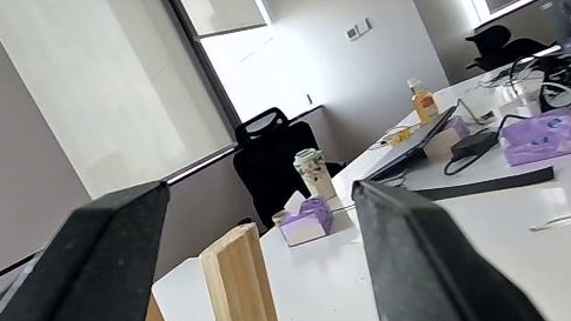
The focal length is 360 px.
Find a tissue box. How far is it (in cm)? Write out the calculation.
Location: (310, 225)
Endpoints: (283, 234), (330, 210)
Span in pixels = sqrt((330 - 283)^2 + (234 - 210)^2) = 53 px
Real span ≈ 11.9 cm
Depth = focal length * real span / span in pixels = 360 * 11.9 / 53 = 80.8 cm
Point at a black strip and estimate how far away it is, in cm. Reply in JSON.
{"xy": [540, 175], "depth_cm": 58.1}
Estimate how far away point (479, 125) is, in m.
0.980
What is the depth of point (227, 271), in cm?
19.5
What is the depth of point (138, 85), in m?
1.924
